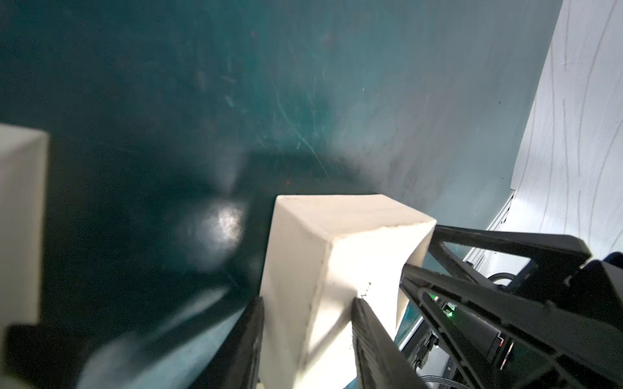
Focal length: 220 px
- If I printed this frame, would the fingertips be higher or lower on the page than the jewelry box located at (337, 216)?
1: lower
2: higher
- 1
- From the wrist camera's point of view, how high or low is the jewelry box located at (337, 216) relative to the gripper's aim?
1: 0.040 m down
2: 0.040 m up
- 2
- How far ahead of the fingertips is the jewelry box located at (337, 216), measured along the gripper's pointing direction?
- 0.010 m.
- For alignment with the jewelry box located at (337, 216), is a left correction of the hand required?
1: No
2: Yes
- 1
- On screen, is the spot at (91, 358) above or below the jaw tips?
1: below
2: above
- 1
